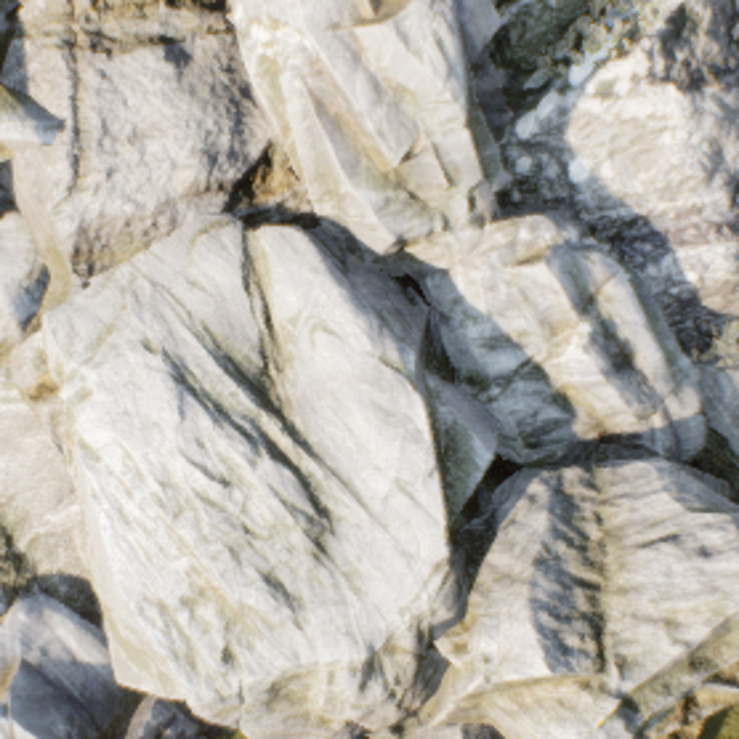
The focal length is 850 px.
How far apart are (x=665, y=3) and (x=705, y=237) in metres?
2.73

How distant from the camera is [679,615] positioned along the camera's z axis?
9.53 m

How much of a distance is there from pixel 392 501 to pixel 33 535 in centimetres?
518

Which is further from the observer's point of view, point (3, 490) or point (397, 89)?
point (3, 490)

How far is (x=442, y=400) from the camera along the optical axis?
1054cm

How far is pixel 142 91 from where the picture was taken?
34.7ft

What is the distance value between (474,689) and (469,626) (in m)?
0.83

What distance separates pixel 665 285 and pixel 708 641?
177 inches

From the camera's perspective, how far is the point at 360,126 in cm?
1016

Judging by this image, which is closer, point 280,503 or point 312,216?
point 280,503

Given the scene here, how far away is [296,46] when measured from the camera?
32.3 feet

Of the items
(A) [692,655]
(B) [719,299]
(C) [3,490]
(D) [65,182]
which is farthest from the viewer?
(B) [719,299]

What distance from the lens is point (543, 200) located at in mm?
11591

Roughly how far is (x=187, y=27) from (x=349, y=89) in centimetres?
244

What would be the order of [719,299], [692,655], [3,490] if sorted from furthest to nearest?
[719,299] → [3,490] → [692,655]

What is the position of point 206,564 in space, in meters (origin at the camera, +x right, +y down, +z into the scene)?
(-2.02, 2.41, 10.05)

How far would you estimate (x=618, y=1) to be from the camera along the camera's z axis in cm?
1135

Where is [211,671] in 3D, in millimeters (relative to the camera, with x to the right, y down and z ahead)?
(-1984, 3789, 10141)

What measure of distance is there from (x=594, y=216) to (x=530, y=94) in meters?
1.70

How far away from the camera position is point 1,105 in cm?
1034

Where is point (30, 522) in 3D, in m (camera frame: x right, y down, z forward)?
(-4.82, 2.17, 11.27)

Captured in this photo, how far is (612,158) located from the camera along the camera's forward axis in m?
11.4

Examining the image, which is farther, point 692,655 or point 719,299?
point 719,299
